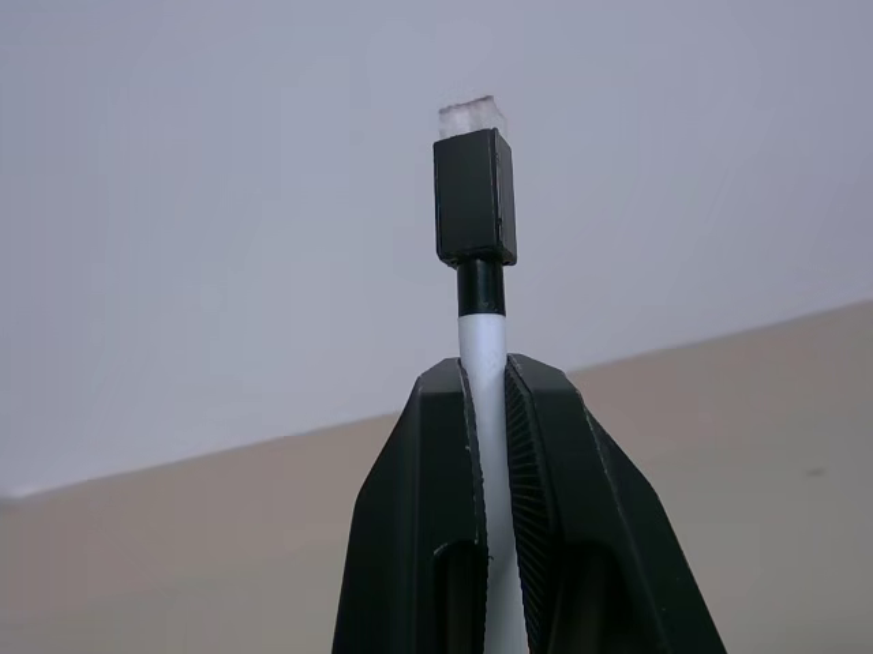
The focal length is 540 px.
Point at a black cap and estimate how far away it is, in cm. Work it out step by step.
Pixel: (471, 162)
Edges: (435, 199), (513, 196)
Size in pixels = √((513 - 435)² + (199 - 196)²) = 78 px
Actual size ≈ 1.6 cm
Distance = focal length × actual size / size in pixels = 540 × 1.6 / 78 = 11.1 cm
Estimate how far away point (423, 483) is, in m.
0.064
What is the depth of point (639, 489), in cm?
6.4
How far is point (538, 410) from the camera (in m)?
0.072
